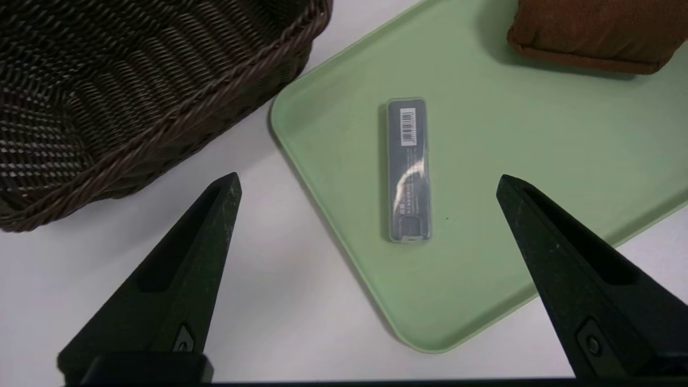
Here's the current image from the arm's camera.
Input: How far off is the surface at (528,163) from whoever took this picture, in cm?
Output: In this image, the depth of the surface at (528,163) is roughly 29 cm.
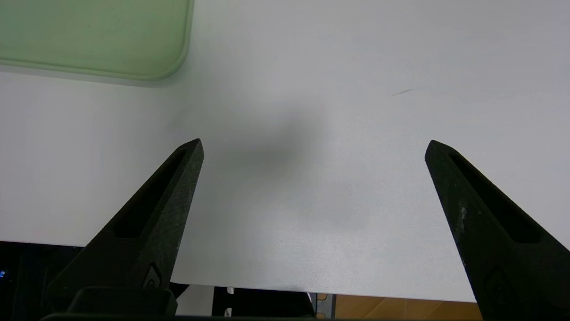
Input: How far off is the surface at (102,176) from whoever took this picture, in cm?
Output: In this image, the depth of the surface at (102,176) is roughly 25 cm.
